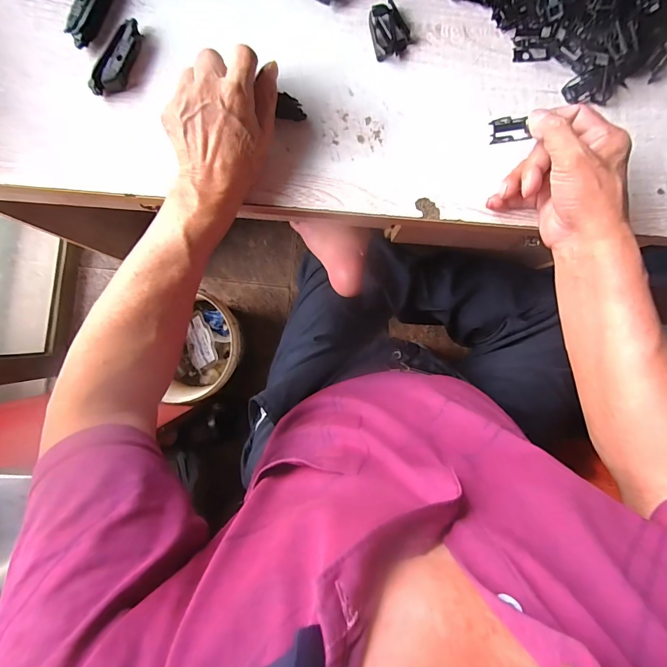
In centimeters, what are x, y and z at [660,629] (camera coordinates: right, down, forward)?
(14.1, 12.7, 17.9)

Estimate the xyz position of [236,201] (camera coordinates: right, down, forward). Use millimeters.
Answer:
(-91, -125, 358)

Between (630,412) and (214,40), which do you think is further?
(214,40)

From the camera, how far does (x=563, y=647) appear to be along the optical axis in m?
0.157

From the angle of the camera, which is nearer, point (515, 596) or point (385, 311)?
point (515, 596)

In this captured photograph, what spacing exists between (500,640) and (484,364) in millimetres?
477

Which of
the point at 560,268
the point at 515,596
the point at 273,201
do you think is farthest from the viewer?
the point at 273,201

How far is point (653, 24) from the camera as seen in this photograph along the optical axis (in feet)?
1.262

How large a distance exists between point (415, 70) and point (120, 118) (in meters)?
0.303

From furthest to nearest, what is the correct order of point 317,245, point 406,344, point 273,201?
point 317,245 → point 406,344 → point 273,201

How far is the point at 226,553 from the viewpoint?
23.4 cm

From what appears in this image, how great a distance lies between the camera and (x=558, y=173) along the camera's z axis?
31.8 cm

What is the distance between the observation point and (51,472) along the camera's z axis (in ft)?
0.885

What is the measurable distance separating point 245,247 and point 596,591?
3.569 feet

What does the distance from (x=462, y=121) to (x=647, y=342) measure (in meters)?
0.261

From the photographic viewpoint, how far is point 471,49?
390 millimetres

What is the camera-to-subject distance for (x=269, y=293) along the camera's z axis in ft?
3.741

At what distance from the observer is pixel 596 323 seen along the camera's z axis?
0.329m

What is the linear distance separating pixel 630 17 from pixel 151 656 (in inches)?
24.07

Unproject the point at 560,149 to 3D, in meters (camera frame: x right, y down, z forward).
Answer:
(0.182, -0.149, 0.312)

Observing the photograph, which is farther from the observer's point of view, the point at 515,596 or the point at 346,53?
the point at 346,53

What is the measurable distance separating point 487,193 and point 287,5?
0.911ft

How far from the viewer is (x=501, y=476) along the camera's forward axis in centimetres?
27.9
